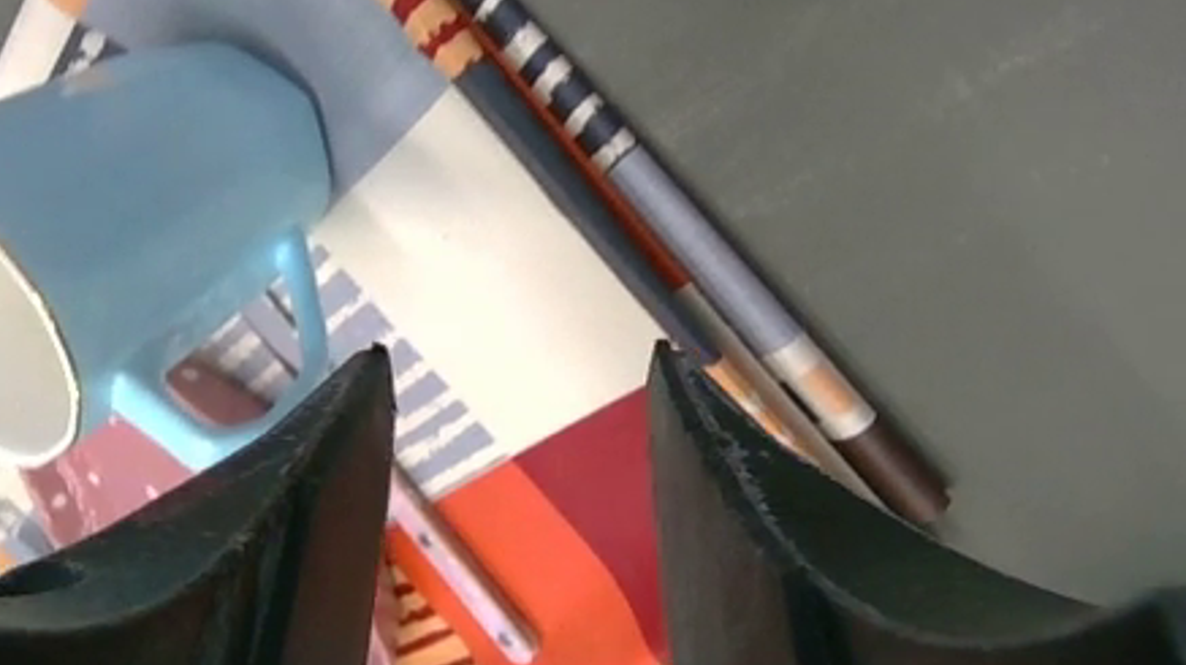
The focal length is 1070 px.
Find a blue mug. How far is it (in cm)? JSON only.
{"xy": [33, 251], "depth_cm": 22.2}
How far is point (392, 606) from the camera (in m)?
0.406
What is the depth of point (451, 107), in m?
0.284
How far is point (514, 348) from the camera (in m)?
0.320
